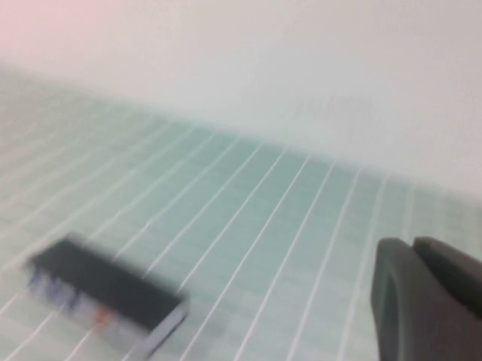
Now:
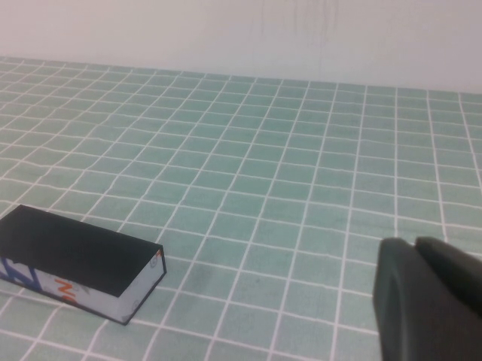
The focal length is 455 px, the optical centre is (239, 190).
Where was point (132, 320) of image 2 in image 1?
[151, 359]
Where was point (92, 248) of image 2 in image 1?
[127, 288]
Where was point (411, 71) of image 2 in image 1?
[425, 169]
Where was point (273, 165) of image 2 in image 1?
[289, 235]
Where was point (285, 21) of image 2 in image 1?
[320, 104]
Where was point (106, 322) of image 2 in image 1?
[129, 357]
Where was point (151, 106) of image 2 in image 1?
[187, 157]
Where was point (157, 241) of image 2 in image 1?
[180, 287]
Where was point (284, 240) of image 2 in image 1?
[291, 309]
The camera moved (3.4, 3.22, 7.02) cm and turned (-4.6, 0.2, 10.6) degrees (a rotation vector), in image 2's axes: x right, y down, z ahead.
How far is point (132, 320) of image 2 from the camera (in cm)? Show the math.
Match in image 1: (151, 359)
Lens distortion: small
Without the rotation = (151, 359) rotated by (4.6, -0.2, -10.6) degrees = (180, 332)
Parallax in x = 180 - 132 = 48 px
Pixels from centre = 180 - 239 = -59 px
Depth = (focal length * move right - pixels from centre * move ahead) / parallax = (455 * 3.4 - (-59) * 7.02) / 48 = (1547 - (-414.18)) / 48 = 1961.18 / 48 = 40.9 cm
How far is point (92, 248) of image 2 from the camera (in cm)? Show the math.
Match in image 1: (127, 288)
Lens distortion: small
Without the rotation = (127, 288) rotated by (4.6, -0.2, -10.6) degrees = (143, 269)
Parallax in x = 143 - 92 = 51 px
Pixels from centre = 143 - 239 = -96 px
Depth = (focal length * move right - pixels from centre * move ahead) / parallax = (455 * 3.4 - (-96) * 7.02) / 51 = (1547 - (-673.92)) / 51 = 2220.92 / 51 = 43.5 cm
